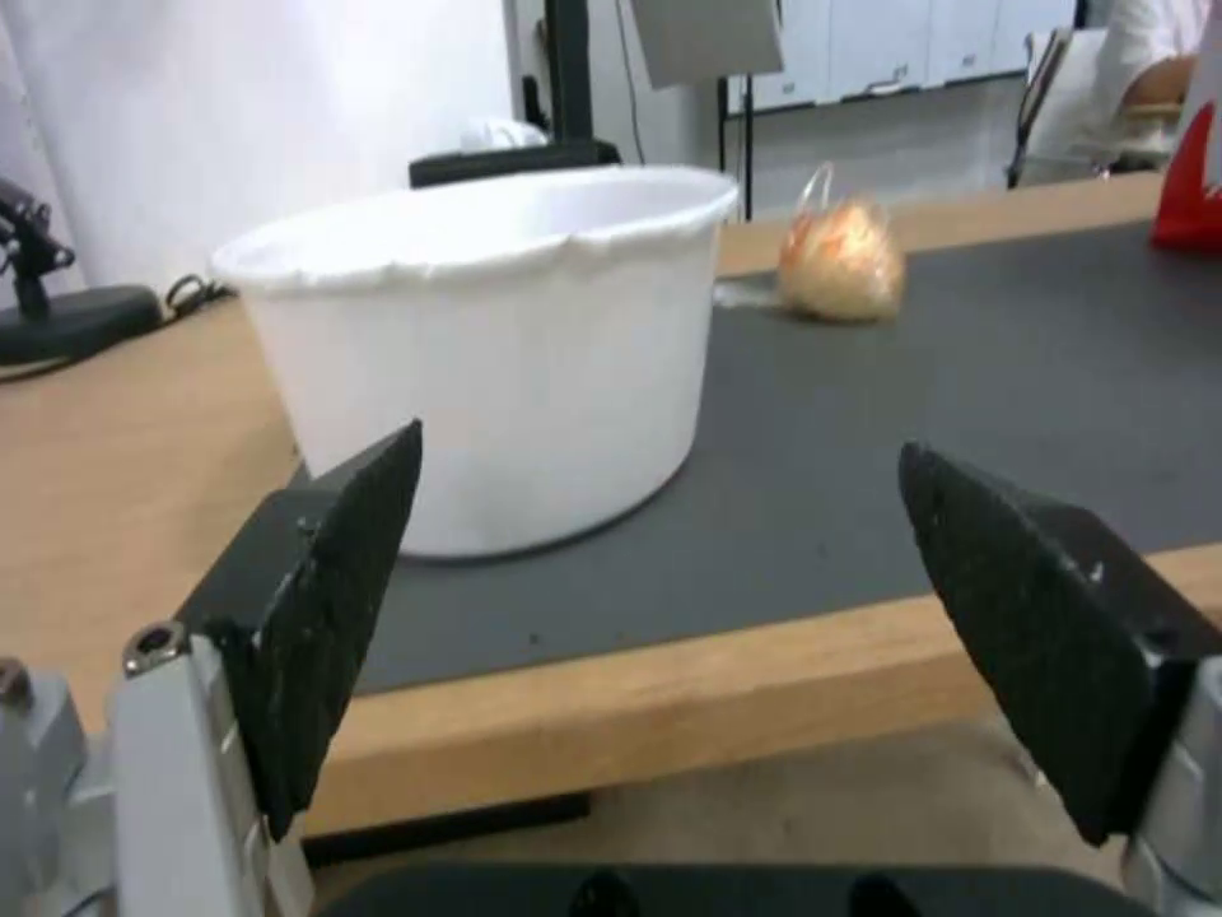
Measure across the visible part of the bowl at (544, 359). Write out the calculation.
Physical size ≈ 17.3 cm
Edge pixels: (282, 396), (708, 337)
Size in the image = √((708 - 282)² + (396 - 337)²) = 430 px
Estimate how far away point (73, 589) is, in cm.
26.2
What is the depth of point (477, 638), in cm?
21.5
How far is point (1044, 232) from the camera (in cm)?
58.3
